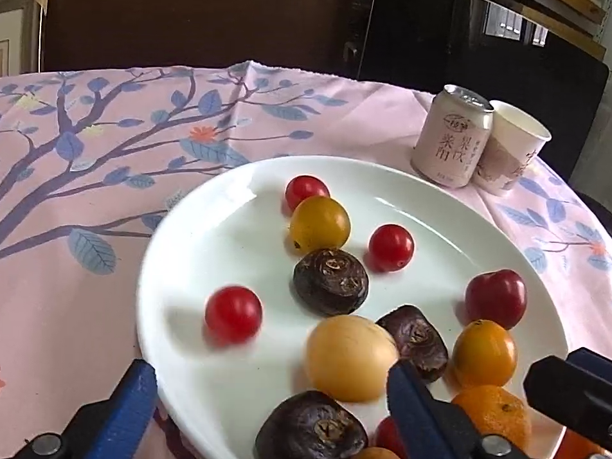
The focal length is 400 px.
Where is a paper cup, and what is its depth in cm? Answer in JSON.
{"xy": [517, 140], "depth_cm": 31.3}
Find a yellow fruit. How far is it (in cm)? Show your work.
Location: (348, 355)
Edge pixels: (334, 398), (364, 318)
Size in the image = √((364 − 334)² + (398 − 318)²) = 85 px
Real size ≈ 3.8 cm
Depth = focal length × real size ÷ size in the image = 400 × 3.8 ÷ 85 = 17.9 cm
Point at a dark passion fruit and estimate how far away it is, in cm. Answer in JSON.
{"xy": [309, 436], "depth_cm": 14.4}
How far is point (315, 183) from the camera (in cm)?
26.3
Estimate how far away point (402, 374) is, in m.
0.108
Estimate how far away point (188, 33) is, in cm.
89.5
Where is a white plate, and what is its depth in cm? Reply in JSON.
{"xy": [224, 236], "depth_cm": 24.2}
